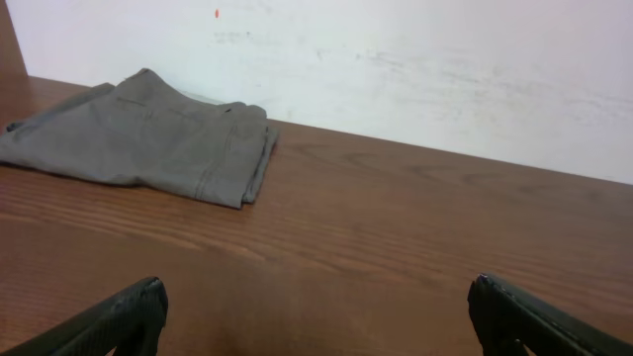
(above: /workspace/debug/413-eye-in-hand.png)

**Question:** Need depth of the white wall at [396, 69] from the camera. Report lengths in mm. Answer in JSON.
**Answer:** {"value_mm": 547}

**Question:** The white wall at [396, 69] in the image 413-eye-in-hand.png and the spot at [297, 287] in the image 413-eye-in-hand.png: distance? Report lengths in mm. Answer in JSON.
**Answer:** {"value_mm": 409}

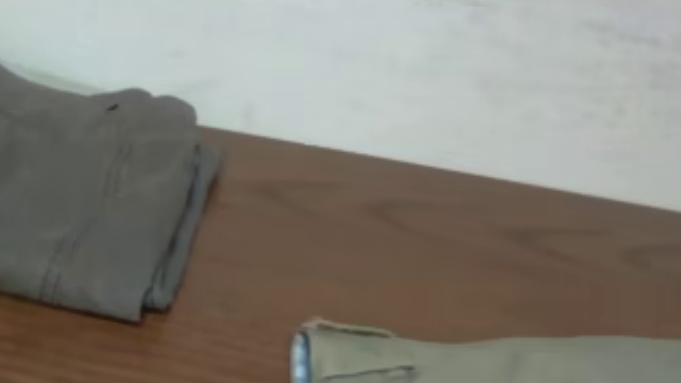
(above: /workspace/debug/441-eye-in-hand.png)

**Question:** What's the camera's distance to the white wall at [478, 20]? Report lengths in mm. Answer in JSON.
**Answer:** {"value_mm": 568}

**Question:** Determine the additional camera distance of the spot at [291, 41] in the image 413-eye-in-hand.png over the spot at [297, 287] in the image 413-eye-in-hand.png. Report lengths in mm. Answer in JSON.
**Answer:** {"value_mm": 236}

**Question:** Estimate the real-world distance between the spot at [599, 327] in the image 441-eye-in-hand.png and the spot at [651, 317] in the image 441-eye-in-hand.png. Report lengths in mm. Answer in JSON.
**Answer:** {"value_mm": 49}

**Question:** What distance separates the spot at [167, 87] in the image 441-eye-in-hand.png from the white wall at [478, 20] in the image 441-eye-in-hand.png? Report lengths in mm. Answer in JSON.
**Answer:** {"value_mm": 260}

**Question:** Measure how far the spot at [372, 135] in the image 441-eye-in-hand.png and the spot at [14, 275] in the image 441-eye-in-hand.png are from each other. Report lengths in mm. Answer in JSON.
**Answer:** {"value_mm": 336}

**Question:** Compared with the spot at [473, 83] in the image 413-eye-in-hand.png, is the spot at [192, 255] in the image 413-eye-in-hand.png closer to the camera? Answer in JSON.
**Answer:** {"value": true}

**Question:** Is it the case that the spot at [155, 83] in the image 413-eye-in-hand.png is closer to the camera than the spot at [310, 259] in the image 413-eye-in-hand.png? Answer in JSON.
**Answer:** {"value": false}

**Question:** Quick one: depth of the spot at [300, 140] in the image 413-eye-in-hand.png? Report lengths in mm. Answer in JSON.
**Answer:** {"value_mm": 553}

